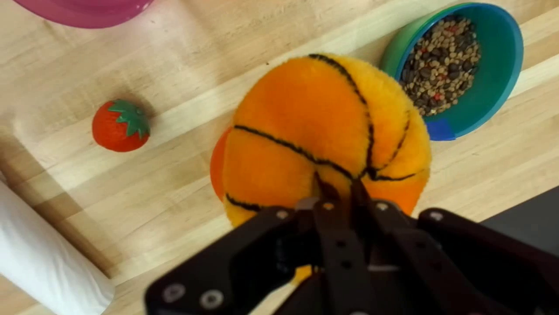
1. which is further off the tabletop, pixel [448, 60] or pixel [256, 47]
Pixel [448, 60] is higher.
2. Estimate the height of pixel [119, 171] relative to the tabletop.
It's 0.000 m up.
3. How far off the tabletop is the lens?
It's 0.298 m up.
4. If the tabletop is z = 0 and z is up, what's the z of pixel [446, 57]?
It's 0.032 m up.
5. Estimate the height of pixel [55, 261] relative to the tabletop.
It's 0.038 m up.
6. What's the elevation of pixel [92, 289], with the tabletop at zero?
It's 0.037 m up.
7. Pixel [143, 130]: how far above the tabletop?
Its height is 0.032 m.
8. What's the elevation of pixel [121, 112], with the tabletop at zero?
It's 0.036 m up.
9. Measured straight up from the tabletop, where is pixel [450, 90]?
It's 0.024 m up.
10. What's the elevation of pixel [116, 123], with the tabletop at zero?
Its height is 0.041 m.
